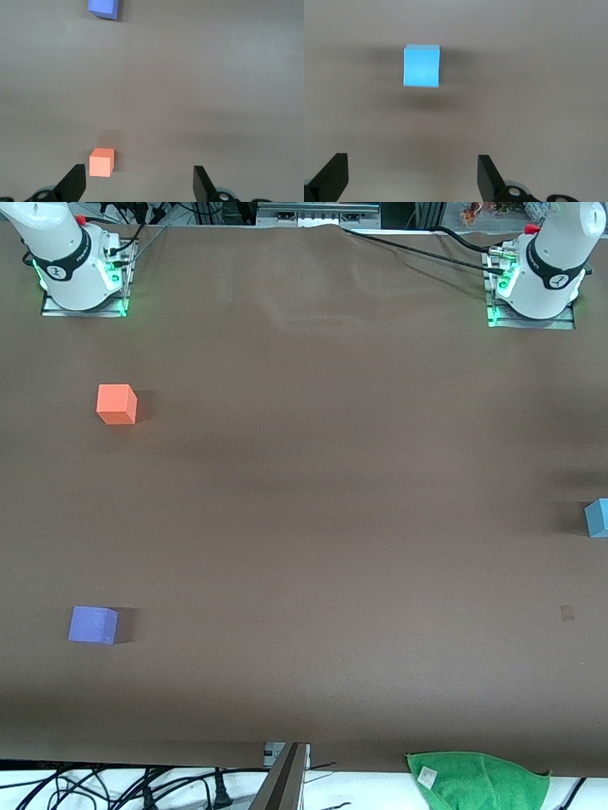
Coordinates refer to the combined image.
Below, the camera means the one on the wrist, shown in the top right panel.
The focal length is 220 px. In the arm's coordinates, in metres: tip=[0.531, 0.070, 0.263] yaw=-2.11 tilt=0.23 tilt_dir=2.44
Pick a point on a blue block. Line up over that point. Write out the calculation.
Blue block: at (421, 66)
Spot straight below the gripper: (425, 75)
Gap right in the image ≈ -0.006 m
Gap up in the image ≈ 0.016 m
Image right, in the arm's axes = (cos(yaw), sin(yaw)) = (cos(-2.11), sin(-2.11)) = (-0.513, -0.858)
Image up, in the arm's axes = (-sin(yaw), cos(yaw)) = (0.858, -0.513)
Move = gap right × image right + gap up × image up = -0.006 × (-0.513, -0.858) + 0.016 × (0.858, -0.513) = (0.017, -0.003) m
New position = tip + move = (0.531, 0.070) + (0.017, -0.003) = (0.548, 0.067) m
Length of the move = √(0.017² + (-0.003)²) = 0.017 m
Lined up before moving (within 0.02 m)? 0.017 < 0.02, so yes
